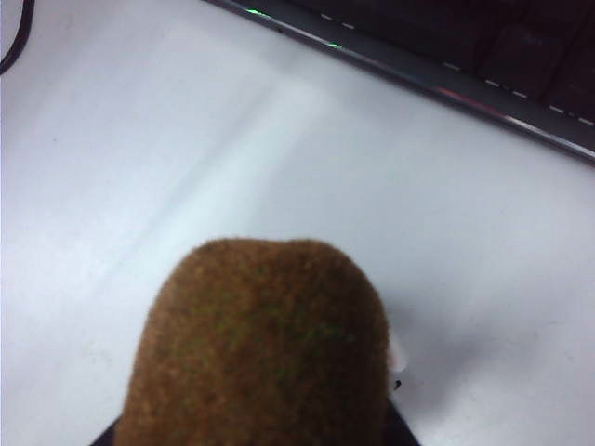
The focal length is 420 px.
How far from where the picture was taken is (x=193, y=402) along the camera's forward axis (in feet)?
0.21

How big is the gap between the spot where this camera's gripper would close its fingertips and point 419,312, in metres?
0.09

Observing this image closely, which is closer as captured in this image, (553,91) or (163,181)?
(553,91)

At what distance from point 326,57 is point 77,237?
0.15 m

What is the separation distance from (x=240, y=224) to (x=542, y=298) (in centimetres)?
12.6

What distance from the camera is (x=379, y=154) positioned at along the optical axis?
0.597 ft

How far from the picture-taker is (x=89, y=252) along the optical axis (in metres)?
0.20

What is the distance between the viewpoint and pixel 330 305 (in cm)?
7.0

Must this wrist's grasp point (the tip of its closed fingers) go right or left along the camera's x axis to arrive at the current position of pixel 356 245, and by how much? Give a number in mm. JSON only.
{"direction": "right", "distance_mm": 32}

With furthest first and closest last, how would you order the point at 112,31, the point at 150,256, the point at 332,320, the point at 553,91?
the point at 112,31 → the point at 150,256 → the point at 553,91 → the point at 332,320

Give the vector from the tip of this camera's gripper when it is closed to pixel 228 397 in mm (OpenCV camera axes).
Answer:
(-2, -12, -34)

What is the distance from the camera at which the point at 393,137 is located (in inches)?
7.15

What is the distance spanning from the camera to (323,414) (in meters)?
0.06

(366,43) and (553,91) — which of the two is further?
(366,43)

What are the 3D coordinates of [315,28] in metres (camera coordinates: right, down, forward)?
(0.005, -0.079, 0.174)

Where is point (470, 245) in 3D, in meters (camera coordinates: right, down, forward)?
(0.067, 0.010, 0.170)

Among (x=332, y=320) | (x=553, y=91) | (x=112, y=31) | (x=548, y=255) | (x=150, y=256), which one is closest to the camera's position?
(x=332, y=320)

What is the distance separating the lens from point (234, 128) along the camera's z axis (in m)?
0.20

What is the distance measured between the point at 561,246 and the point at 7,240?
0.25m

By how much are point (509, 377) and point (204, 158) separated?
0.16m

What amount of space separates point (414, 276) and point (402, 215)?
26mm

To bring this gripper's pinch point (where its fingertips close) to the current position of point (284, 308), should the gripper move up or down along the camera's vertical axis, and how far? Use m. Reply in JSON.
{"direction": "up", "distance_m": 0.023}

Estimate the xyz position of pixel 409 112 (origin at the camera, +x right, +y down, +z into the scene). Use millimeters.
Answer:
(46, -47, 182)

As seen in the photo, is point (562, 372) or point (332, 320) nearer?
point (332, 320)

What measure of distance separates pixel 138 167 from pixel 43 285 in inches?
2.92

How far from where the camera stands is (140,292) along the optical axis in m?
0.20

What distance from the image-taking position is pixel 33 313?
0.675 ft
